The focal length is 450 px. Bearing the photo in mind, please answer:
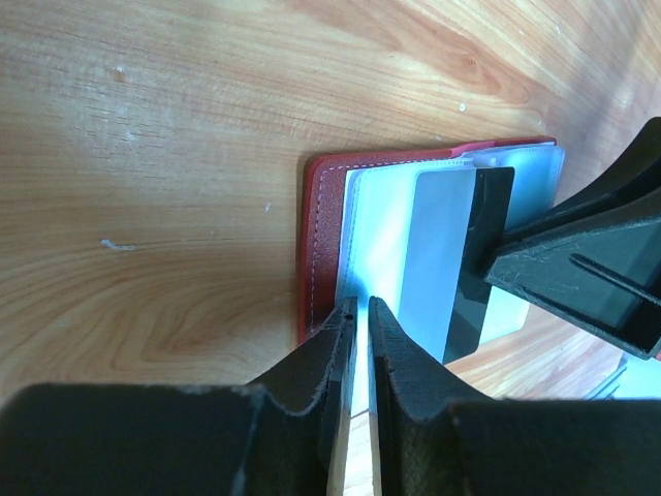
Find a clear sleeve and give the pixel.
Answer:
[381,221]

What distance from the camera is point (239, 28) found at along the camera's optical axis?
0.10m

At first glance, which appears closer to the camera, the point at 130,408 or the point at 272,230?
the point at 130,408

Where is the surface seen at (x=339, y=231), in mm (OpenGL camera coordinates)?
(3, 5, -134)

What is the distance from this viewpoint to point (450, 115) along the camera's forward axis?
0.16 meters

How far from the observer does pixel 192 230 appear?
0.11 metres

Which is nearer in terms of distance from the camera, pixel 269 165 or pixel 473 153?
pixel 269 165

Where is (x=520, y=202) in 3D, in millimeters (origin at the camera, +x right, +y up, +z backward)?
(83, 20, -191)

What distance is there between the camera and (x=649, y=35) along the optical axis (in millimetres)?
270

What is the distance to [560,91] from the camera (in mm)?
212

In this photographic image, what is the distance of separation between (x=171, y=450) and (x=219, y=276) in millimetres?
89

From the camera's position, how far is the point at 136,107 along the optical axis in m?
0.09

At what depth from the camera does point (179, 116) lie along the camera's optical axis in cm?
9.8

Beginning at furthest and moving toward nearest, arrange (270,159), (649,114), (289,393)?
(649,114)
(270,159)
(289,393)

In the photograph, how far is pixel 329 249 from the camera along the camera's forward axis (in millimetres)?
135

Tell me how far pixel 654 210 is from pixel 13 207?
19.6 cm

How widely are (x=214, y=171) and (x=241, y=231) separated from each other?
0.02 meters

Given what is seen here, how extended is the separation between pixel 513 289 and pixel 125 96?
151 millimetres
